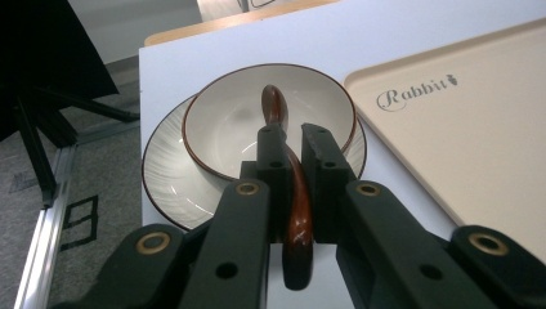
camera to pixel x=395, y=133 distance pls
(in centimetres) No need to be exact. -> Somewhere near 26 cm.
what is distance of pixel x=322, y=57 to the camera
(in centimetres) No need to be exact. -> 37 cm, roughly.
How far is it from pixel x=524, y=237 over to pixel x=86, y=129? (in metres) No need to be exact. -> They're about 1.62 m apart.
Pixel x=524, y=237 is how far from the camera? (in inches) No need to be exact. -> Estimated at 7 in.
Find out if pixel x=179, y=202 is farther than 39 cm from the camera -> no
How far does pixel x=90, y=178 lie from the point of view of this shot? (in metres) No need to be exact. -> Pixel x=90, y=178 sits about 1.16 m away.
